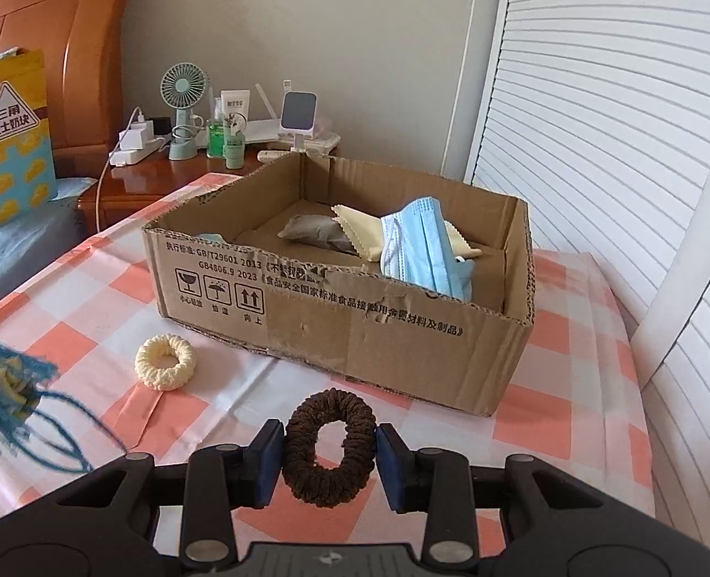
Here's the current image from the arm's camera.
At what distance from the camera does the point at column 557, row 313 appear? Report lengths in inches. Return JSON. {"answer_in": 14}
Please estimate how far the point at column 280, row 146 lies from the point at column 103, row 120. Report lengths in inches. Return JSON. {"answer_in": 16}
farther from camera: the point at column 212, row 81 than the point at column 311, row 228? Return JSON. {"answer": true}
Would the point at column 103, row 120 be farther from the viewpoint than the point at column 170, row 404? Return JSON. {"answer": true}
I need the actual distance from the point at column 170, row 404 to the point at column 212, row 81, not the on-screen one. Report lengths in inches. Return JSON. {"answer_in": 37}
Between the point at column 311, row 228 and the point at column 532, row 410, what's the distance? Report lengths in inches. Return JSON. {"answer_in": 9}
